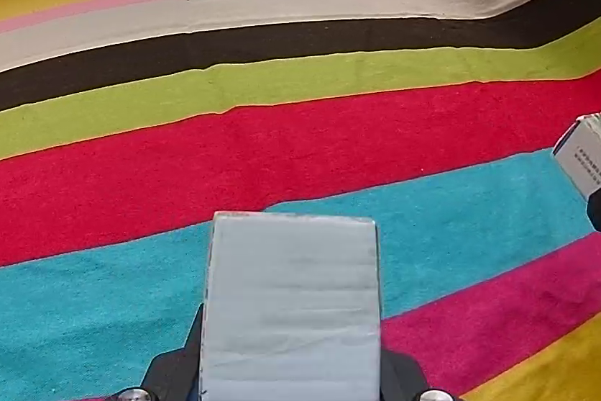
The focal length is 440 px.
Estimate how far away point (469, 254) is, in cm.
19.5
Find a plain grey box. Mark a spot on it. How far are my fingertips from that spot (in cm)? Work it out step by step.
Where the fingertips would meet: at (279, 313), depth ≈ 13.1 cm
Plain grey box: at (290, 327), depth ≈ 7.8 cm
Ahead = object depth − fingertip depth = 7.8 − 13.1 = -5.3 cm
Right of the fingertips ≈ 0.2 cm
Down from the fingertips ≈ -1.1 cm
Straight-line distance = √(ahead² + right² + down²) = √((-5.3)² + 0.2² + (-1.1)²) = 5.4 cm
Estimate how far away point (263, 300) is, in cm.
8.0
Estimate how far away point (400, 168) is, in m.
0.224
